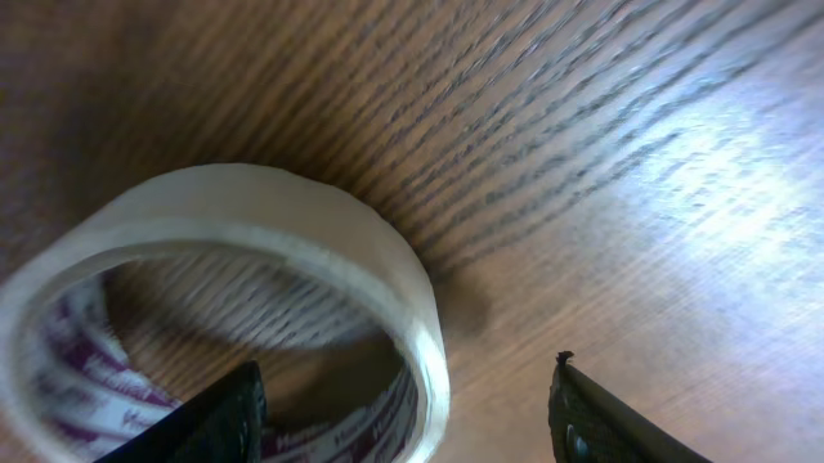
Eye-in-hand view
Operator: Depth estimate for the tape roll, please.
Robot: Approximately 70 millimeters
Operator: distance left right from fingers to the tape roll?
Robot: 28 millimeters left
Operator: Vertically, in the tool's frame, how far is it from the tool tip's line to the tape roll?
Robot: 46 millimeters up
